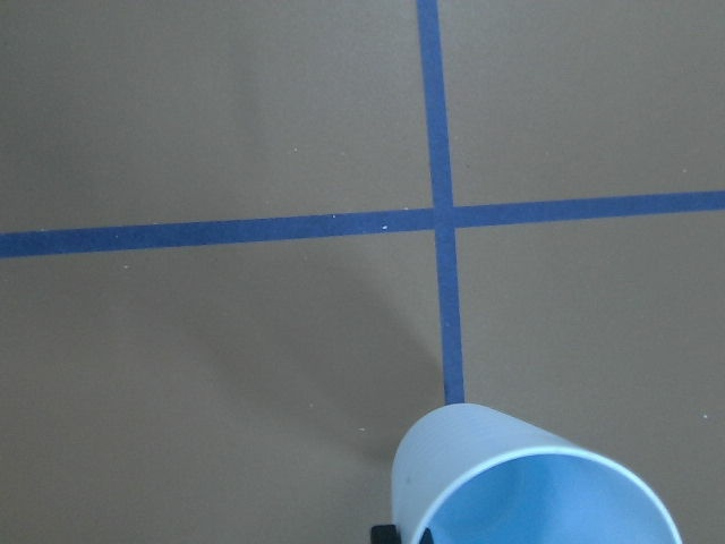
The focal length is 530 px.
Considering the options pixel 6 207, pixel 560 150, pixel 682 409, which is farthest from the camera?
pixel 682 409

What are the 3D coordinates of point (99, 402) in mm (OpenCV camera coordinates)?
(-111, 54, 221)

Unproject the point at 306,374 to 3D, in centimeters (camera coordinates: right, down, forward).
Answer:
(-2.5, 4.5, 23.7)

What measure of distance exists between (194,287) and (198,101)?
0.08 meters

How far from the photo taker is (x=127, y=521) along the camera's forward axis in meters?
0.23

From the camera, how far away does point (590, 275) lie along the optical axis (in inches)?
10.25

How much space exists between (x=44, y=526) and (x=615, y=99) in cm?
32.4

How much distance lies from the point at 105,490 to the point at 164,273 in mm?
96

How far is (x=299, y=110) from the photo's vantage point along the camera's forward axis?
0.23 meters

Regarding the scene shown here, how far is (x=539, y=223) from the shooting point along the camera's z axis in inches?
9.99

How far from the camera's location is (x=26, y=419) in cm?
21.6

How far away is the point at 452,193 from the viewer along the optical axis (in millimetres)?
245

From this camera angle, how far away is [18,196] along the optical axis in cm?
21.1

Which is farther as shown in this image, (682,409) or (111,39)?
(682,409)

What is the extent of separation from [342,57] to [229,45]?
4.8 centimetres

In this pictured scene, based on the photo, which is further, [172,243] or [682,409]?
[682,409]

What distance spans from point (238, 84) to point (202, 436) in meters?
0.15

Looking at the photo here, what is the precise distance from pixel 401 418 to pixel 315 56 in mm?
169

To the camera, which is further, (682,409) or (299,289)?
(682,409)

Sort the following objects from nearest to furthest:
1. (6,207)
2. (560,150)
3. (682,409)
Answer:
(6,207)
(560,150)
(682,409)

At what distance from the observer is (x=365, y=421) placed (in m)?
0.24

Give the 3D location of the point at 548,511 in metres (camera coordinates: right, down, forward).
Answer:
(0.076, 0.097, 0.215)

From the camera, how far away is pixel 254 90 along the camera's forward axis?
0.23 m
